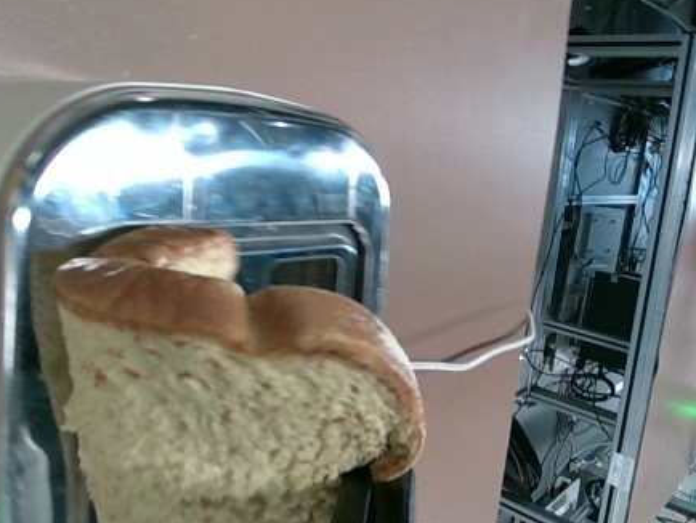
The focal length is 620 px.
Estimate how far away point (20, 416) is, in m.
0.165
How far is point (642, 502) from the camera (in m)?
1.484
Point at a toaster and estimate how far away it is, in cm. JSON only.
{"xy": [24, 174], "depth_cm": 15.7}
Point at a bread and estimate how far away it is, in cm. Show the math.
Pixel: (220, 406)
Edges: (80, 437), (392, 336)
Span in pixels = √((392 − 80)² + (437 − 336)²) = 328 px
True span ≈ 8.8 cm
Distance = focal length × true span ÷ span in pixels = 620 × 8.8 ÷ 328 = 16.6 cm
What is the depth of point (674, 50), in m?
1.282
